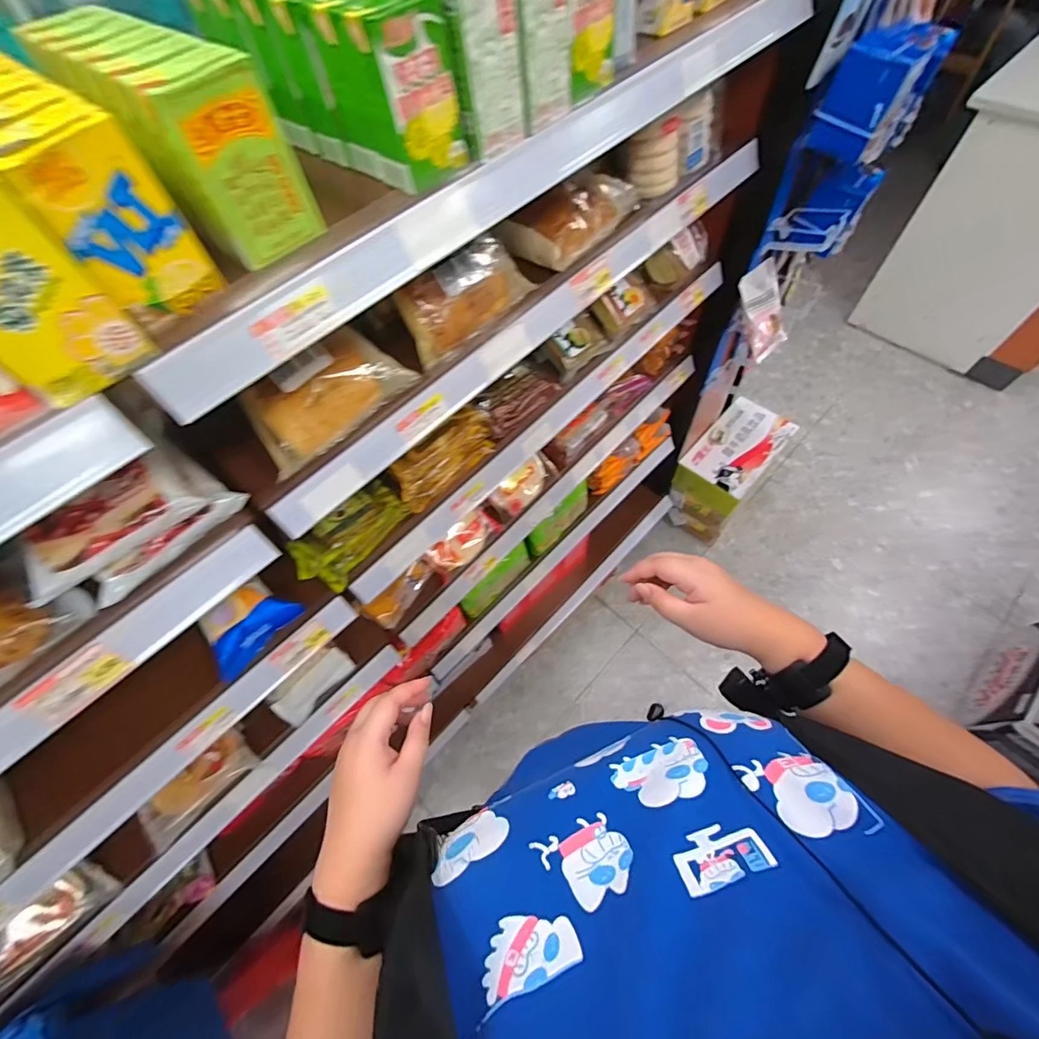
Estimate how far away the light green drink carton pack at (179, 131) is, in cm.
35.9
